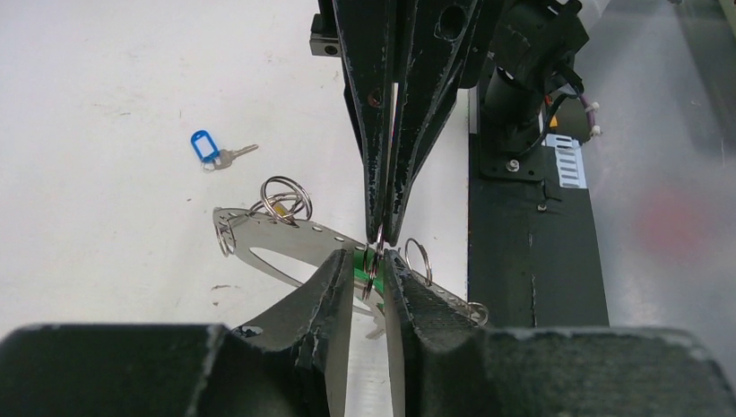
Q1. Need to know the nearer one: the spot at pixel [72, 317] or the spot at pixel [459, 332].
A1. spot at pixel [459, 332]

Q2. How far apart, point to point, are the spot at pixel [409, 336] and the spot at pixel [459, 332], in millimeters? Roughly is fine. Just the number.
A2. 9

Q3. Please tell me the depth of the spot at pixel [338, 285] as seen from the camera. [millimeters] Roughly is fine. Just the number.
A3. 106

